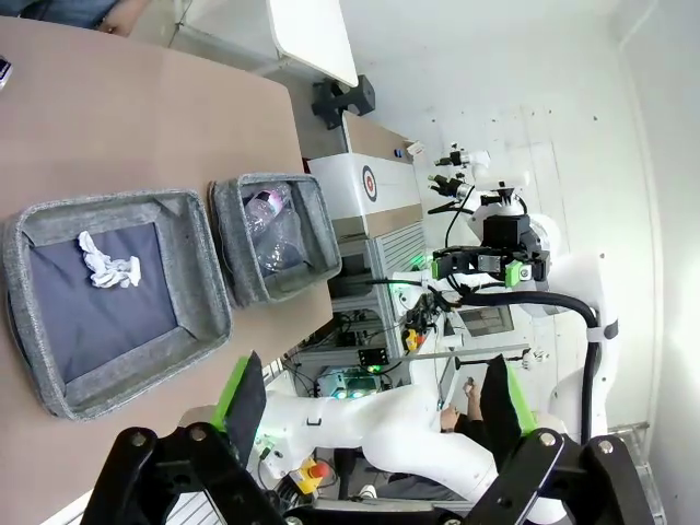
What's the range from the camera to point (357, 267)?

95.3in

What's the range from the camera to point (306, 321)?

34.6in

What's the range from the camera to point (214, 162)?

25.9in

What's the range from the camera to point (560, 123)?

109.1in

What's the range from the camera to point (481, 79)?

114.5in

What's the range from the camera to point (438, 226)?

112.8in

